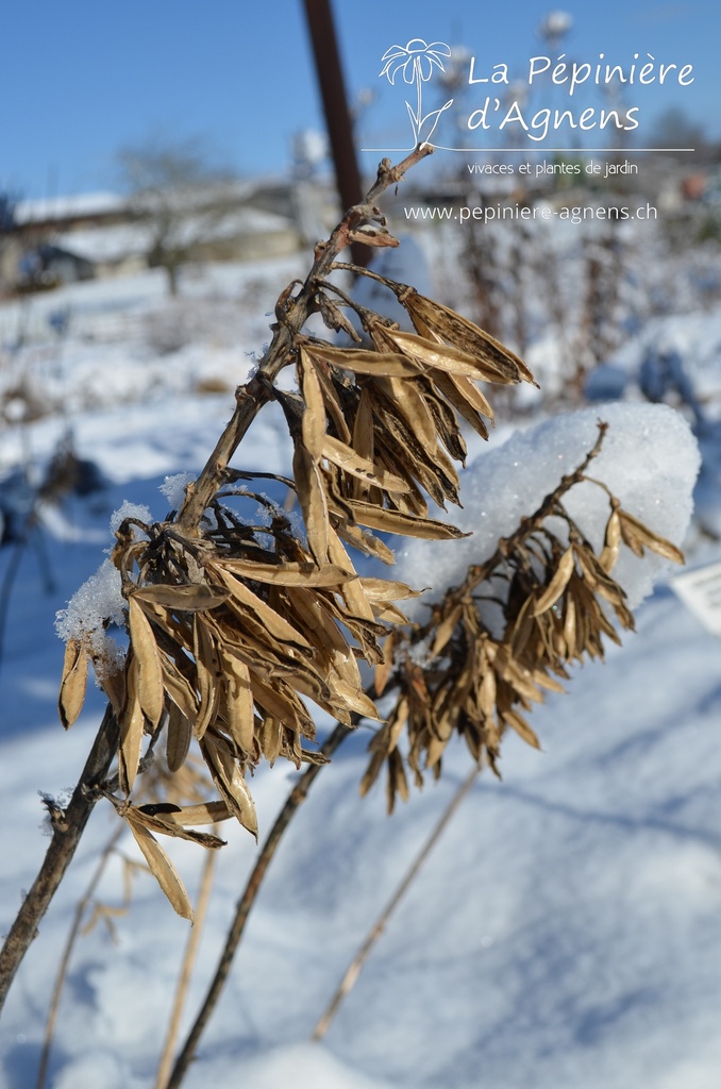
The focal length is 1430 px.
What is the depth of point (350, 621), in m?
0.36
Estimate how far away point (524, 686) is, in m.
0.47
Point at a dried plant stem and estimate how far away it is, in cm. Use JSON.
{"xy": [285, 341], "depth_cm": 35.8}
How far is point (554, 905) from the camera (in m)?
0.78
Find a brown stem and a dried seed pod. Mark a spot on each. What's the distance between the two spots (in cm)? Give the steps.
Brown stem: pixel (329, 750), depth ≈ 52.1 cm
Dried seed pod: pixel (161, 866), depth ≈ 37.1 cm
Difference across the image ≈ 4.1 cm
Depth difference = 52.1 − 37.1 = 15.0 cm
Straight-line distance = √(difference across the image² + depth difference²) = √(4.1² + 15.0²) = 15.6 cm
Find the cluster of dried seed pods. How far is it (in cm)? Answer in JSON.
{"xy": [286, 582], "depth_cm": 35.1}
